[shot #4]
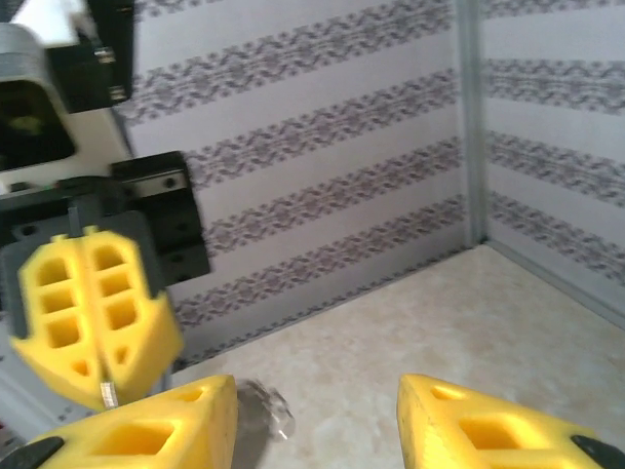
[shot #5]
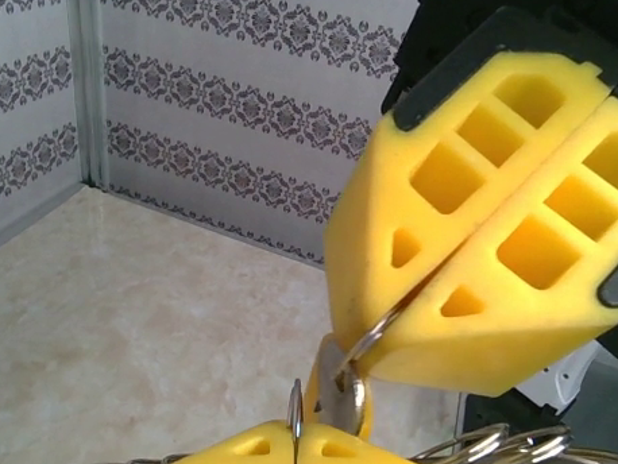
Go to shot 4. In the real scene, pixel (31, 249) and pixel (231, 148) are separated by 57.6 cm, point to point.
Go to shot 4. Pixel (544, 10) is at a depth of 59.6 cm.
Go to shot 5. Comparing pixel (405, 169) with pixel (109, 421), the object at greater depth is pixel (109, 421).
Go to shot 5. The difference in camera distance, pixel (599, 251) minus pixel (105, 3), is -76.1 cm.
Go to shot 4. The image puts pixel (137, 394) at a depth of 14.1 cm.
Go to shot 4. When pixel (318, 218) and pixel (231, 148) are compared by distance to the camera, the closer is pixel (231, 148).
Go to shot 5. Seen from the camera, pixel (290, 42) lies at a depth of 78.6 cm.
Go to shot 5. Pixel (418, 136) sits 9.2 cm from the camera.
